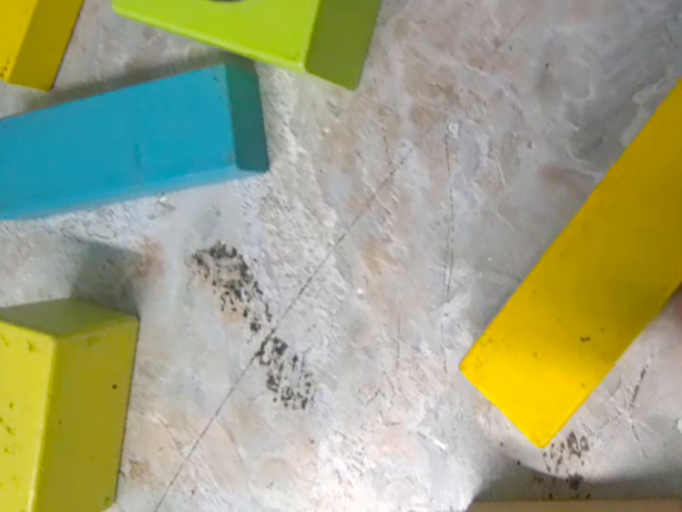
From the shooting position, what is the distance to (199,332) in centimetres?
20.7

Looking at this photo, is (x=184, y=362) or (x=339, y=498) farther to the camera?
(x=184, y=362)

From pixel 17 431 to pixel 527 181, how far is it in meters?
0.155

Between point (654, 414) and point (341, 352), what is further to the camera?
point (341, 352)

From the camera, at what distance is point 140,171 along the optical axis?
0.196 meters

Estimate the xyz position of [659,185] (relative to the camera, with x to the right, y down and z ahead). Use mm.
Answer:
(75, -15, 131)

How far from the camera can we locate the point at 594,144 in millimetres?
150

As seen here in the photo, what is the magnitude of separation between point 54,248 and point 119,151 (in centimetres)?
4.9

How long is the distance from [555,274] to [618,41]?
6.0cm

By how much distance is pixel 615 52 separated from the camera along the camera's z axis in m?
0.146

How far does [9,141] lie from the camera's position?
0.706ft

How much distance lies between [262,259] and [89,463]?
0.255 feet

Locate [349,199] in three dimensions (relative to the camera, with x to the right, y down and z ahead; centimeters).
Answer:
(0.4, -1.5, 18.2)

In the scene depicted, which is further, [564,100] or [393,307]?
[393,307]

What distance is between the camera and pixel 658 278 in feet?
0.435

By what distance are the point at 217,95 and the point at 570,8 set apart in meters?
0.100

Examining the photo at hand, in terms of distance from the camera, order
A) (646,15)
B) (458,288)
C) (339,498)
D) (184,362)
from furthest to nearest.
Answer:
(184,362), (339,498), (458,288), (646,15)

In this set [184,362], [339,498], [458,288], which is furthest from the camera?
[184,362]

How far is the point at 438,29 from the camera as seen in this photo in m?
0.167

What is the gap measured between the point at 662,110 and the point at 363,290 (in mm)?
94

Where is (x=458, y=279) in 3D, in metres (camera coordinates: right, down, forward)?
(0.034, 0.006, 0.169)

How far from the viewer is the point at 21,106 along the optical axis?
0.761 feet

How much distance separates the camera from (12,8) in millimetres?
213
